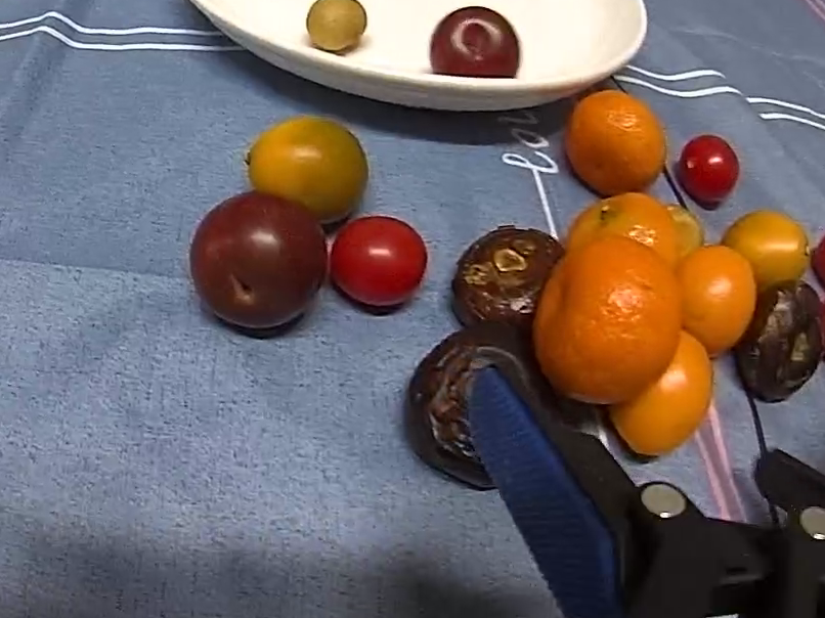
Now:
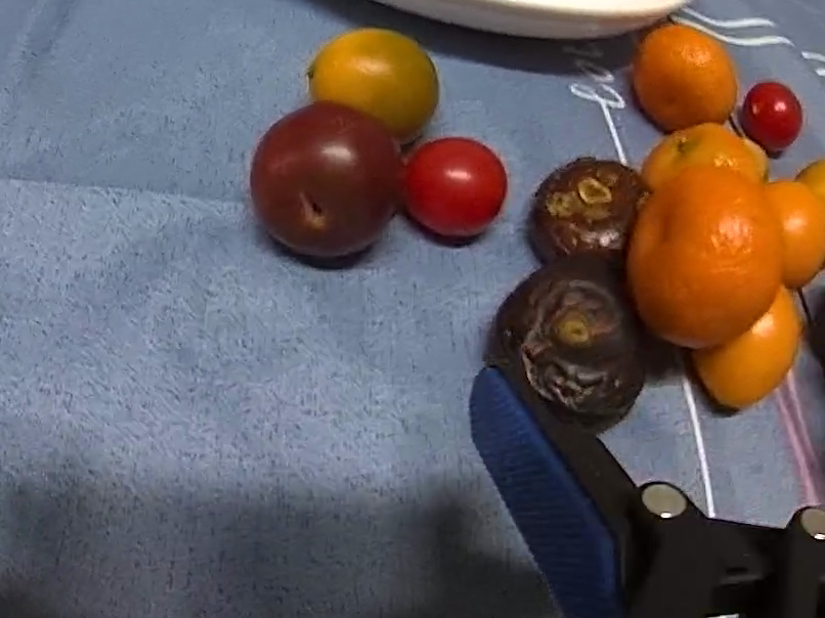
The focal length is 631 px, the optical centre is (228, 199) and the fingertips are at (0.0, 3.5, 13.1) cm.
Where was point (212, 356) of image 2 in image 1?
[157, 415]
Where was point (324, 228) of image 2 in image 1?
[254, 304]
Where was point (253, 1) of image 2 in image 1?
[207, 84]
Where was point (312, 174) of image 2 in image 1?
[241, 258]
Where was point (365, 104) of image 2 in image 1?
[295, 191]
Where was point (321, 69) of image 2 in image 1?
[258, 157]
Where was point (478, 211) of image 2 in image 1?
[398, 283]
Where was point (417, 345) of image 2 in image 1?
[340, 404]
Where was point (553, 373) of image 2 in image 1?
[457, 430]
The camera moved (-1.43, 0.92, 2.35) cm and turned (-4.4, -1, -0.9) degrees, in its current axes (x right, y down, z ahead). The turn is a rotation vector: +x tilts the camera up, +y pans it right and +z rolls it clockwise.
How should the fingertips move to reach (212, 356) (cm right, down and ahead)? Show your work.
Same point in image 1: (157, 415)
Lens distortion: too large to triangulate
Estimated depth: about 15.6 cm
Right of the camera = (x - centre x) * depth / focal length = (212 - 228) * 15.6 / 631 = -0.4 cm
Down from the camera = (y - centre y) * depth / focal length = (356 - 199) * 15.6 / 631 = 3.9 cm
From the fingertips = (right, down, depth) - fingertips = (-0.4, 3.9, 15.6) - (0.0, 3.5, 13.1) = (-0.4, 0.4, 2.5) cm
Between the fingers? no
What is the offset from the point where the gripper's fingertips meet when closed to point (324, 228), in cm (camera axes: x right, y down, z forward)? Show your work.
Same point in image 1: (254, 304)
Lens distortion: small
Without the rotation = (254, 304) rotated by (4.4, 1, 0.9) degrees = (263, 255)
Parallax in x = 263 - 324 = -61 px
Pixels from centre = 263 - 228 = 35 px
Depth = (focal length * move right - pixels from centre * move ahead) / parallax = (631 * (-1.43) - 35 * 2.35) / (-61) = (-902.33 - 82.25) / (-61) = -984.58 / (-61) = 16.1 cm
Right of the camera = (x - centre x) * depth / focal length = (324 - 228) * 16.1 / 631 = 2.4 cm
Down from the camera = (y - centre y) * depth / focal length = (228 - 199) * 16.1 / 631 = 0.7 cm
From the fingertips = (right, down, depth) - fingertips = (2.4, 0.7, 16.1) - (0.0, 3.5, 13.1) = (2.4, -2.8, 3.0) cm
Between the fingers? no
